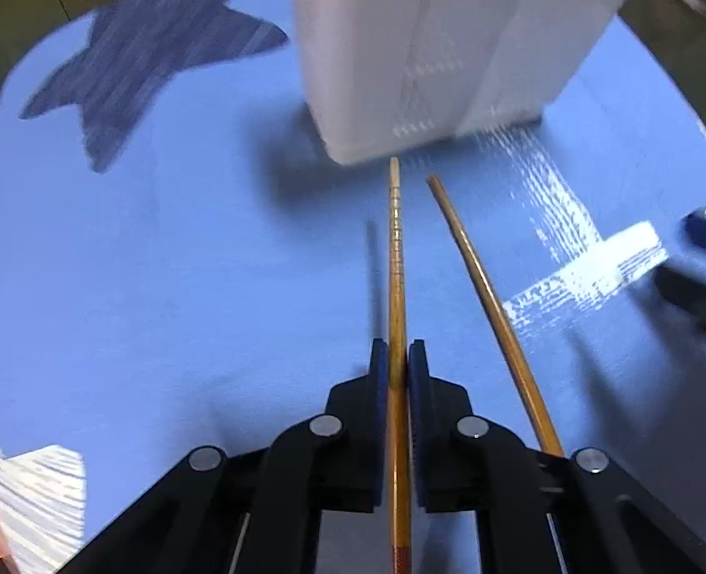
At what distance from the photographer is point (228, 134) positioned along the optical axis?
0.19m

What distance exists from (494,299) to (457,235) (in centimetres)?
3.5

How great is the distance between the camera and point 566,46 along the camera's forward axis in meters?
0.13

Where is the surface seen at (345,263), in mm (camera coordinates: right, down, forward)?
(-3, -10, 169)

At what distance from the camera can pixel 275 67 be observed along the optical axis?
0.654ft

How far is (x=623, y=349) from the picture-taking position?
0.16 m

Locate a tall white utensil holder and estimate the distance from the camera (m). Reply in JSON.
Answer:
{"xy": [463, 5], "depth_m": 0.097}

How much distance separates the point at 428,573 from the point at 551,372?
0.11 m

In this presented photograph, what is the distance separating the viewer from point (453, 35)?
0.11 meters

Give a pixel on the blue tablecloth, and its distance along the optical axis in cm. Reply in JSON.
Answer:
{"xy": [150, 286], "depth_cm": 16.4}

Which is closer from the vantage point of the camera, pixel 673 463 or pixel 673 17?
pixel 673 463

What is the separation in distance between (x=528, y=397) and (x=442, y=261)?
7.4cm

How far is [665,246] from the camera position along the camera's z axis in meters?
0.17

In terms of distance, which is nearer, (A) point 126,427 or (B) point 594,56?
(A) point 126,427

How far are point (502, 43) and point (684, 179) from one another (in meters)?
0.19

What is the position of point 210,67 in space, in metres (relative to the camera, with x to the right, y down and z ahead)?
(-0.093, -0.133, 0.200)

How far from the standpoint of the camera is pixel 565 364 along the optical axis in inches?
6.20

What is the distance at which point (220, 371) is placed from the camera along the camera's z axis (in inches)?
6.10

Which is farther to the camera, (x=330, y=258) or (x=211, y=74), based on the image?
(x=211, y=74)
